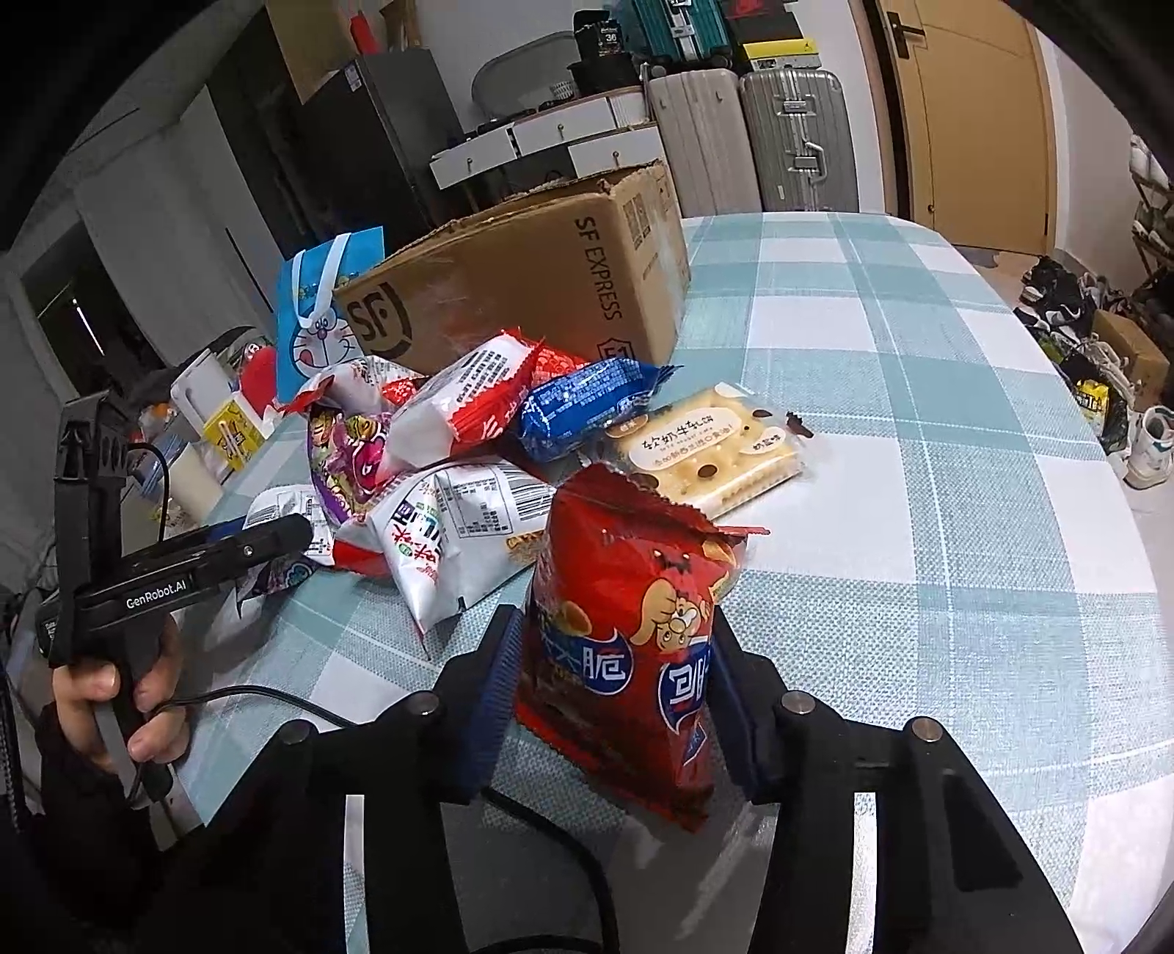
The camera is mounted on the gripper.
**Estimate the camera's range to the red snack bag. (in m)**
0.089 meters.

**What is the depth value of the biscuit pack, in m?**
0.186 meters.

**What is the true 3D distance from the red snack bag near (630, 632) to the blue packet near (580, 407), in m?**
0.122 meters.

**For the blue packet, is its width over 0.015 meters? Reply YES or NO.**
YES.

